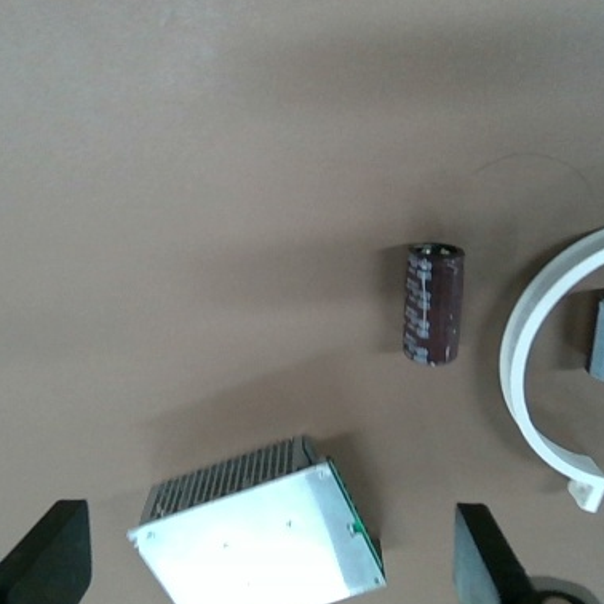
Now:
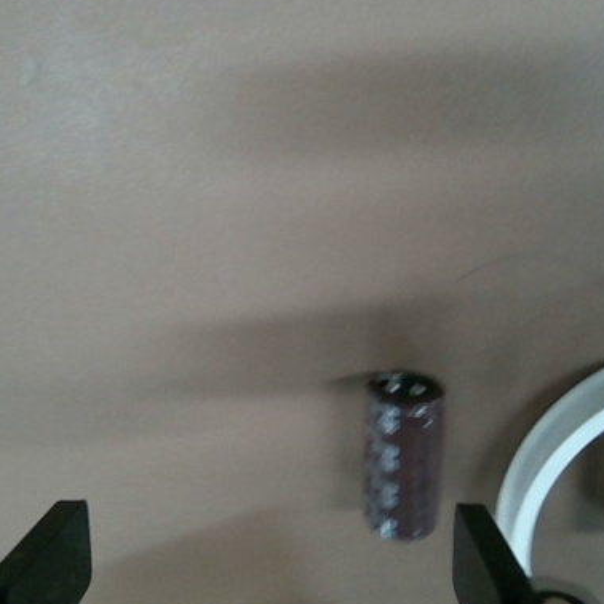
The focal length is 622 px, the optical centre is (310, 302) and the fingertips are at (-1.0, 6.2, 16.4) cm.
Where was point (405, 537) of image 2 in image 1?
[433, 363]
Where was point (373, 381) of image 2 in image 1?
[410, 246]
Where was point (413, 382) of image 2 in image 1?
[440, 247]
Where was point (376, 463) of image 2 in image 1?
[414, 305]
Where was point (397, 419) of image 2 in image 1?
[429, 271]
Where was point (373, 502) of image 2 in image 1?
[410, 336]
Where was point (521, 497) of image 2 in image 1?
[516, 340]
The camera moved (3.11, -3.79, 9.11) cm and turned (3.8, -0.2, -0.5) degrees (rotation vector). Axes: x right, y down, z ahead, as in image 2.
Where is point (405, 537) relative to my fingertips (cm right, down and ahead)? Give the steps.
Match in image 1: (433, 363)
Lens distortion: small
Corrected for the turn = (433, 363) rotated by (-3.8, 0.2, 0.5) degrees = (436, 406)
Shift in y = 406 - 537 = -131 px
Pixels from centre = 406 - 302 = 104 px
Depth = (focal length × move down - pixels from centre × move ahead) / shift = (622 × (-3.79) - 104 × 9.11) / (-131) = (-2357.38 - 947.44) / (-131) = -3304.82 / (-131) = 25.2 cm
Right of the camera = (x - centre x) × depth / focal length = (405 - 310) × 25.2 / 622 = 3.8 cm
Down from the camera = (y - centre y) × depth / focal length = (537 - 302) × 25.2 / 622 = 9.5 cm
Offset = (right, down, depth) - fingertips = (3.8, 9.5, 25.2) - (-1.0, 6.2, 16.4) = (4.8, 3.3, 8.8) cm
Would closing now pinch that exact spot? no
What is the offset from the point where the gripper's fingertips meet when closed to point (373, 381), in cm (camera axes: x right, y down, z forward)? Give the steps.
Match in image 1: (410, 246)
Lens distortion: small
Corrected for the turn = (410, 246) rotated by (-3.8, 0.2, 0.5) degrees = (412, 288)
Shift in y = 288 - 381 = -93 px
Pixels from centre = 288 - 302 = -14 px
Depth = (focal length × move down - pixels from centre × move ahead) / shift = (622 × (-3.79) - (-14) × 9.11) / (-93) = (-2357.38 - (-127.54)) / (-93) = -2229.84 / (-93) = 24.0 cm
Right of the camera = (x - centre x) × depth / focal length = (373 - 310) × 24.0 / 622 = 2.4 cm
Down from the camera = (y - centre y) × depth / focal length = (381 - 302) × 24.0 / 622 = 3.0 cm
Offset = (right, down, depth) - fingertips = (2.4, 3.0, 24.0) - (-1.0, 6.2, 16.4) = (3.4, -3.2, 7.6) cm
Would closing now pinch that exact spot? no
